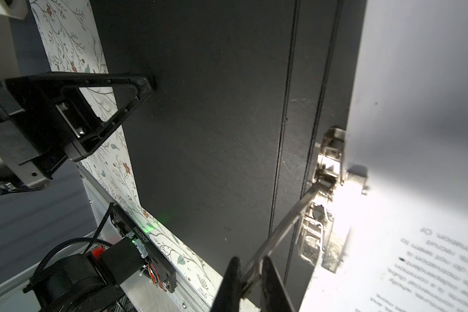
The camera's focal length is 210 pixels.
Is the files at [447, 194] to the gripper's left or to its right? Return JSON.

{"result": "right"}

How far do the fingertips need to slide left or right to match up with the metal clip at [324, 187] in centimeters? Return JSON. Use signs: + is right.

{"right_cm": 4.3}

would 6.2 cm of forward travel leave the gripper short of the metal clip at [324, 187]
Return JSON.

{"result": false}

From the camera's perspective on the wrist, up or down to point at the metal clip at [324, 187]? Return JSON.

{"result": "up"}

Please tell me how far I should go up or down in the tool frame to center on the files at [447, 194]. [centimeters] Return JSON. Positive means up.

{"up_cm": 3.0}

